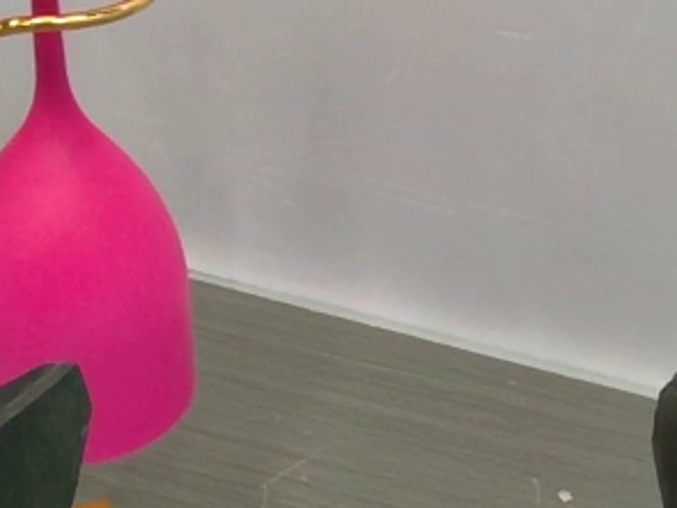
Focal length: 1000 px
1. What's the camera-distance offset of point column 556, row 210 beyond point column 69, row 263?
12.8 in
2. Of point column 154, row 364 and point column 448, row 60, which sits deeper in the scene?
point column 448, row 60
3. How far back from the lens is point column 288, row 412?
24.1 in
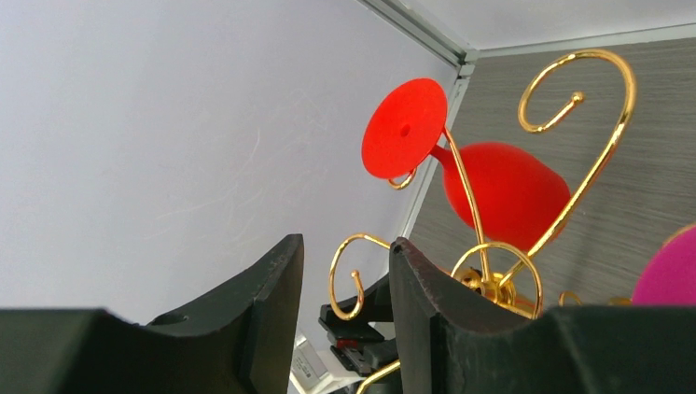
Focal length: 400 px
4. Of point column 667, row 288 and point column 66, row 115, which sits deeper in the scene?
point column 66, row 115
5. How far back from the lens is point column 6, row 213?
20.1 in
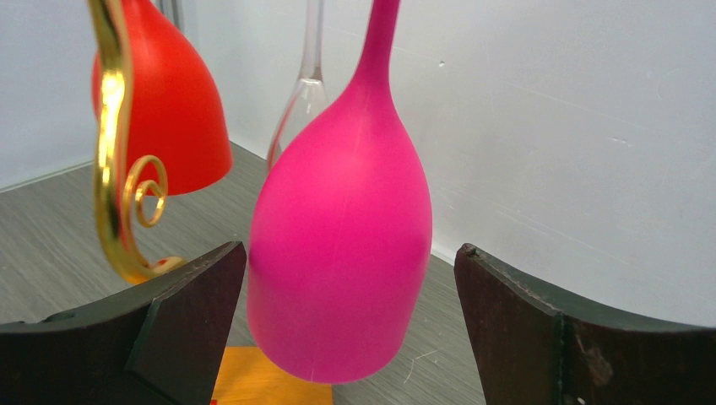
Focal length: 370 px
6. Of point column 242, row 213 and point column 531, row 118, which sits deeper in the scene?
point column 242, row 213
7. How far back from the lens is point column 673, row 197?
13.6 in
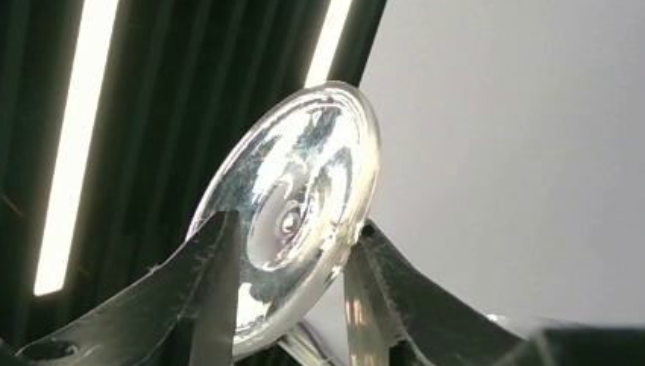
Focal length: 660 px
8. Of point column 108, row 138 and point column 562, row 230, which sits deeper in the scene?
point column 108, row 138
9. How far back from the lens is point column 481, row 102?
32.0 in
